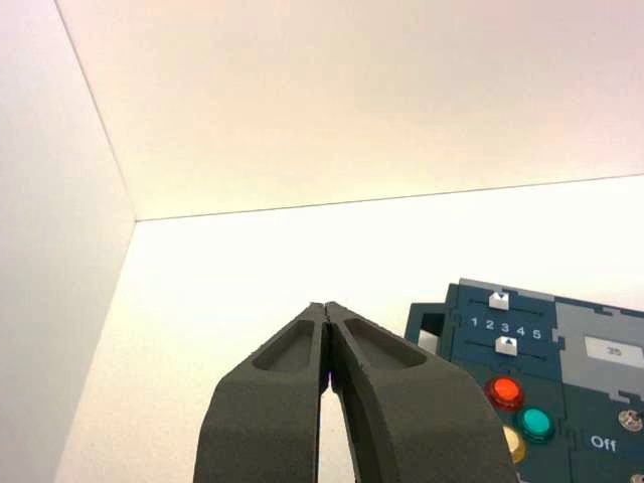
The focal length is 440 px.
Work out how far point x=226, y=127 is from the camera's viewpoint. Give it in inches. 25.5 inches
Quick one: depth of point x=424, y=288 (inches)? 23.9 inches
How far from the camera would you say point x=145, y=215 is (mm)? 743 millimeters
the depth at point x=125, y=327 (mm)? 574 millimeters
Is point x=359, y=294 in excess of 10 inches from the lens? Yep
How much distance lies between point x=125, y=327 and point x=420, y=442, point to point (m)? 0.583 meters
